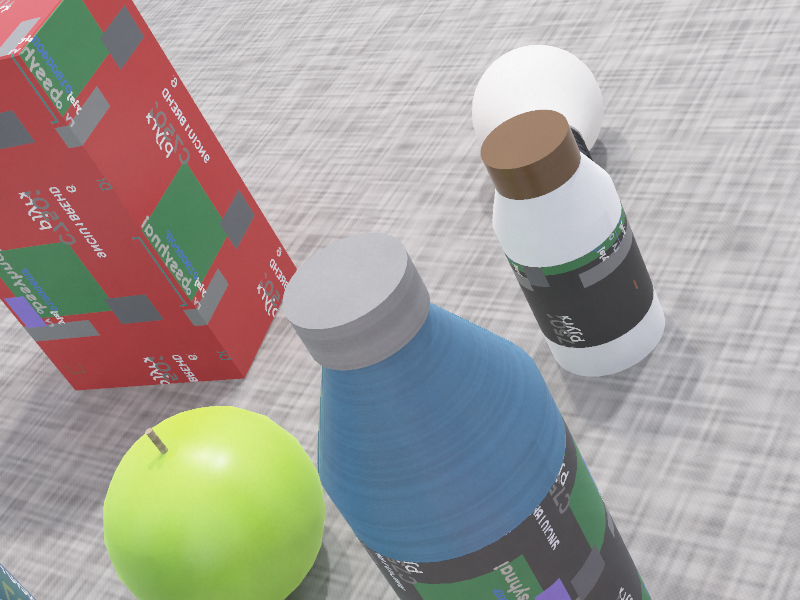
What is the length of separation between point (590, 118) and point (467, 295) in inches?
3.45

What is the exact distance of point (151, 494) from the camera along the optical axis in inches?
15.87

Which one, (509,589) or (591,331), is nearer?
(509,589)

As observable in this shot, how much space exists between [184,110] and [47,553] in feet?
0.603

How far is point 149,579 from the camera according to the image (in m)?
0.404

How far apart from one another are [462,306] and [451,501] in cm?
23.3

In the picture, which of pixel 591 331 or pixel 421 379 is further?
pixel 591 331

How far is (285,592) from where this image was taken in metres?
0.418

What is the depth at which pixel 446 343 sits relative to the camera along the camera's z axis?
28.7 centimetres

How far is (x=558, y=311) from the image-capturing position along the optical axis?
0.438 metres

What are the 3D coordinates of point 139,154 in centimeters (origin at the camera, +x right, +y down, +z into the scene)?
(-9.9, -5.5, 49.0)

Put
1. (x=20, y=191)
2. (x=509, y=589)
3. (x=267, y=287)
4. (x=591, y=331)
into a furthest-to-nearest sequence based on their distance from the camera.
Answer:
1. (x=267, y=287)
2. (x=20, y=191)
3. (x=591, y=331)
4. (x=509, y=589)

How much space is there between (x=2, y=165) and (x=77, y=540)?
0.148m

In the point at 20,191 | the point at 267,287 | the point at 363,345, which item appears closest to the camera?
the point at 363,345

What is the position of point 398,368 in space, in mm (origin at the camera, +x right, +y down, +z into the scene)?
(0, 15, 281)

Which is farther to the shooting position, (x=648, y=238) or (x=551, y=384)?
(x=648, y=238)

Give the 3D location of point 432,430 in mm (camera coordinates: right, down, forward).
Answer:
(7, 29, 284)

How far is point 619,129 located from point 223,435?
241 millimetres

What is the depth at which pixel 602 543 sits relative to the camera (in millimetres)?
324

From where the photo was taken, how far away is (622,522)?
40.6 centimetres

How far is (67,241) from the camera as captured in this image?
505mm

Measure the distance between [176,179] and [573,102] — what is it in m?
0.161

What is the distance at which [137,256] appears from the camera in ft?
1.637
